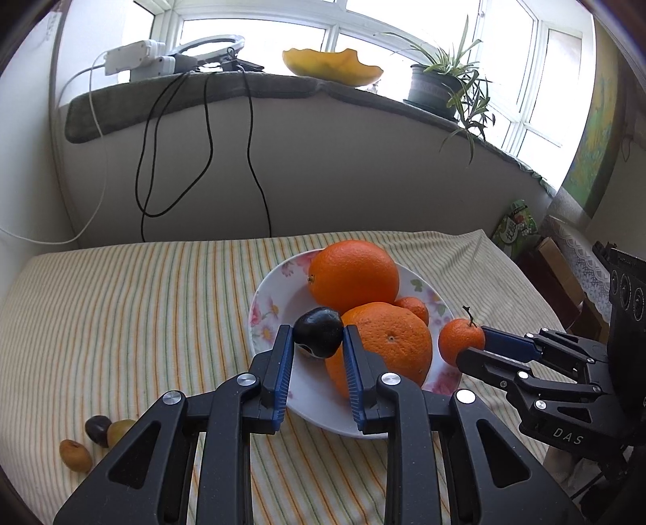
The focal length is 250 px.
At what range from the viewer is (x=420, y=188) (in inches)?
19.52

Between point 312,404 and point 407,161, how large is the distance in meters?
0.463

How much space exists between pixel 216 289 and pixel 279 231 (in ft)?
0.873

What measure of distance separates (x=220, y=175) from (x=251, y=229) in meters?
0.122

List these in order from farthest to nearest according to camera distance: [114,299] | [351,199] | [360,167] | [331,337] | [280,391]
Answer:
[351,199]
[360,167]
[114,299]
[331,337]
[280,391]

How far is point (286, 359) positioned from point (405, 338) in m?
0.081

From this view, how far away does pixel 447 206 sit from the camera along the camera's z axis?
0.562 m

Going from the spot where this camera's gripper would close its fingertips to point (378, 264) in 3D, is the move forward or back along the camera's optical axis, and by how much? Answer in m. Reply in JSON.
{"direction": "forward", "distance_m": 0.054}

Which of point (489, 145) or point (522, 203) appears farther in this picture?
point (522, 203)

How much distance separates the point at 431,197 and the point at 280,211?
0.351 meters

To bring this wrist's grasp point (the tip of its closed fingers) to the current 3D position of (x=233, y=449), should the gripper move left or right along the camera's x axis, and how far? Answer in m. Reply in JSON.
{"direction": "left", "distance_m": 0.021}

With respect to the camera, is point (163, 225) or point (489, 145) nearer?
point (163, 225)

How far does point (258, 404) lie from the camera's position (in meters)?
0.071

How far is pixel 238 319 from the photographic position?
20.1cm

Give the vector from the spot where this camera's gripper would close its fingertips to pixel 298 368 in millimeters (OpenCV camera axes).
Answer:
(-14, 36, 36)

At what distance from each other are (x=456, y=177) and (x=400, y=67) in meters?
0.327

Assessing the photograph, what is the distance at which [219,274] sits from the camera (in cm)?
23.3

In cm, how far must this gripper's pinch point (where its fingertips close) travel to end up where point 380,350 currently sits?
3.9

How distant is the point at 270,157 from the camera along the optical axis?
360mm

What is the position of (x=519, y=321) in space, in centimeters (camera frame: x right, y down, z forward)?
(28.9, 7.5, 26.3)

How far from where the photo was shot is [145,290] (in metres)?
0.196

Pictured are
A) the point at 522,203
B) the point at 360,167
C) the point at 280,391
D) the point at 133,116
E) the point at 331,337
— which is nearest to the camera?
the point at 280,391

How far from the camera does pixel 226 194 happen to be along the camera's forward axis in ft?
1.235

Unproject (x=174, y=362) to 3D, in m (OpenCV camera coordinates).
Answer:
(-0.110, 0.072, 0.158)

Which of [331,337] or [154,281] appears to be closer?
[331,337]

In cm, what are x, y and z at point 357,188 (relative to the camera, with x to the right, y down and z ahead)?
(7.5, -15.3, 45.2)

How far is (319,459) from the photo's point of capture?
0.127 m
